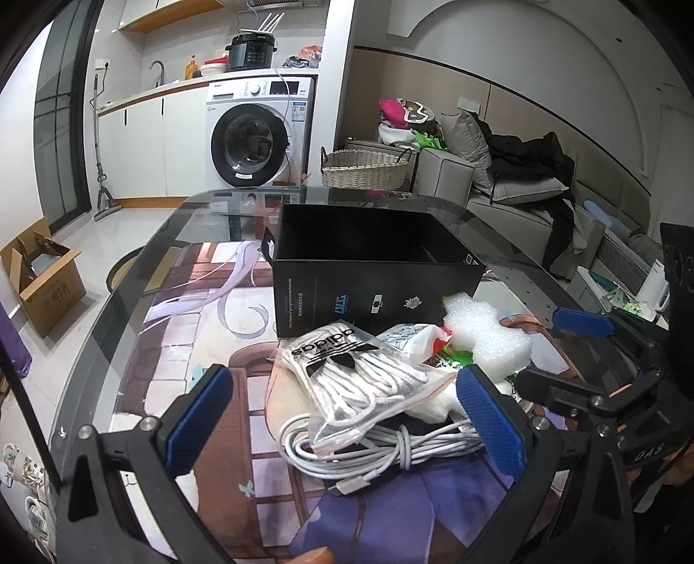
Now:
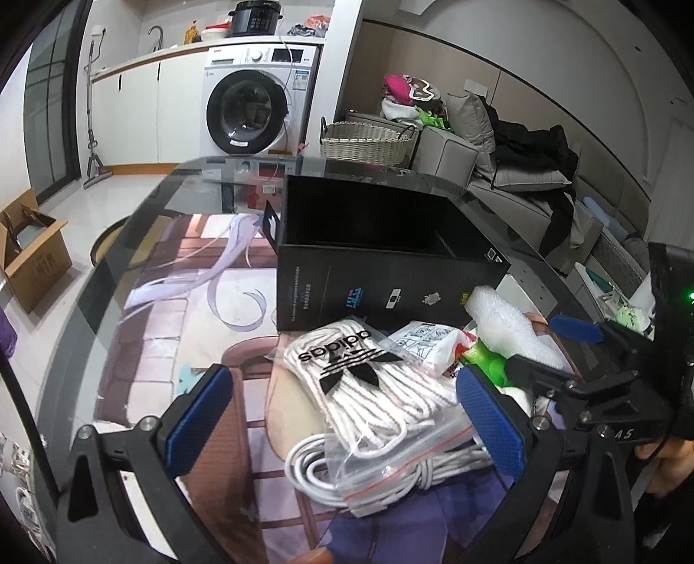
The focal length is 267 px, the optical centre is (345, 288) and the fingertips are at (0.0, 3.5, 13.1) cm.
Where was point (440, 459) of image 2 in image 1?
[419, 438]
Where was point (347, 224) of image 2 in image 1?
[336, 242]
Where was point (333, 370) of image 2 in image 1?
[318, 359]
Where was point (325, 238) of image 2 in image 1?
[316, 254]
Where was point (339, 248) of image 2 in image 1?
[323, 260]
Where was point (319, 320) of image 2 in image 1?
[312, 325]
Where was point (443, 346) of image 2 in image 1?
[419, 338]
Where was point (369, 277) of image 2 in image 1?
[354, 286]
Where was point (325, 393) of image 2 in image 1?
[310, 376]
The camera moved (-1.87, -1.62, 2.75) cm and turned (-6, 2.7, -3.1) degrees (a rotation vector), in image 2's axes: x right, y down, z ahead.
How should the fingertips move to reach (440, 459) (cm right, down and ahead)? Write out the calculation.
In image 1: (419, 438)
Lens distortion: too large to triangulate
Depth by eye ≈ 11.1 cm
Right of the camera ≈ 4.9 cm
Down from the camera ≈ 8.8 cm
Offset = (right, down, depth) - fingertips = (4.9, 8.8, 11.1) - (0.0, 3.5, 13.1) = (4.9, 5.3, -2.0) cm
If I closed now, would that point be between the fingertips? no
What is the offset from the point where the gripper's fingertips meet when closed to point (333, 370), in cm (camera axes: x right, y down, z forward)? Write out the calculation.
In image 1: (318, 359)
Lens distortion: small
Without the rotation = (318, 359) rotated by (6, -2.7, 3.1) degrees = (303, 328)
Shift in y = 328 - 370 = -42 px
Pixels from centre = 328 - 288 = 40 px
Depth = (focal length × move down - pixels from centre × move ahead) / shift = (267 × (-1.62) - 40 × 2.75) / (-42) = (-432.54 - 110) / (-42) = -542.54 / (-42) = 12.9 cm
Right of the camera = (x - centre x) × depth / focal length = (333 - 345) × 12.9 / 267 = -0.6 cm
Down from the camera = (y - centre y) × depth / focal length = (370 - 288) × 12.9 / 267 = 4.0 cm
Offset = (right, down, depth) - fingertips = (-0.6, 4.0, 12.9) - (0.0, 3.5, 13.1) = (-0.6, 0.5, -0.2) cm
If I closed now, would that point be between the fingertips? yes
